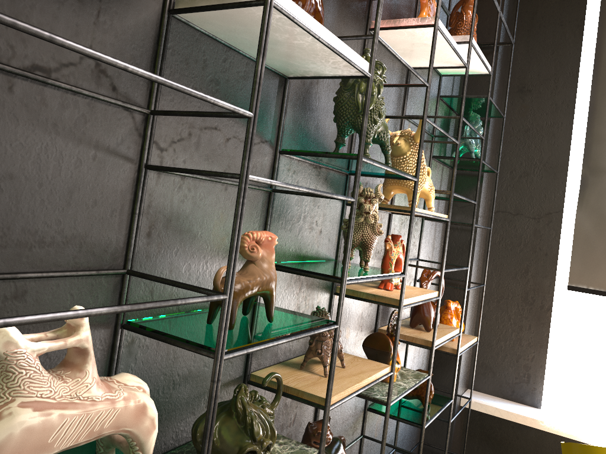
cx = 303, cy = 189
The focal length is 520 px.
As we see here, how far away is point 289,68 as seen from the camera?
145 cm

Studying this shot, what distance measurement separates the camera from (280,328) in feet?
3.97

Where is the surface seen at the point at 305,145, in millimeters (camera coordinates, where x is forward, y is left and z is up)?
(1677, -7, 141)

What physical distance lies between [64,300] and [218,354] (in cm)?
31

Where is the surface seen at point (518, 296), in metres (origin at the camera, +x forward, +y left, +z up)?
(3.30, -1.36, -0.68)

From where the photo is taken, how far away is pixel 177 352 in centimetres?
125

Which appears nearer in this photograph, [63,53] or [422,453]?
[63,53]

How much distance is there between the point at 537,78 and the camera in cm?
338

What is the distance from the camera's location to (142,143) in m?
1.10

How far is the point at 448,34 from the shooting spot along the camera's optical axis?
79.1 inches

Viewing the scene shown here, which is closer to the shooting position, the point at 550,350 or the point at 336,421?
the point at 336,421

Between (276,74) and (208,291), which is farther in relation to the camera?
(276,74)

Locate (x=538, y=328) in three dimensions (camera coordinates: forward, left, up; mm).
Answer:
(3230, -1452, -864)

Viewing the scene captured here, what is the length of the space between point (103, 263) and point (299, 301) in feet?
2.73

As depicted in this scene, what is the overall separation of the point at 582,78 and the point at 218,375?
3.43m

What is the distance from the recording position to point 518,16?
3481 millimetres

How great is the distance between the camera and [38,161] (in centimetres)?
90

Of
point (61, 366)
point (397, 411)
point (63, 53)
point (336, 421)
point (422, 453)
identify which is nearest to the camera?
point (61, 366)

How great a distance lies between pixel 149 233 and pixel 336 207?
0.90 m

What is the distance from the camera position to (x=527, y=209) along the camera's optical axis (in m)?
3.33

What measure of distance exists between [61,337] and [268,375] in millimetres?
661

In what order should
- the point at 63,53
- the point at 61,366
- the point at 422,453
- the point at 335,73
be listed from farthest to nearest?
the point at 422,453, the point at 335,73, the point at 63,53, the point at 61,366

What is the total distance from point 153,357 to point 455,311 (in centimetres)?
211
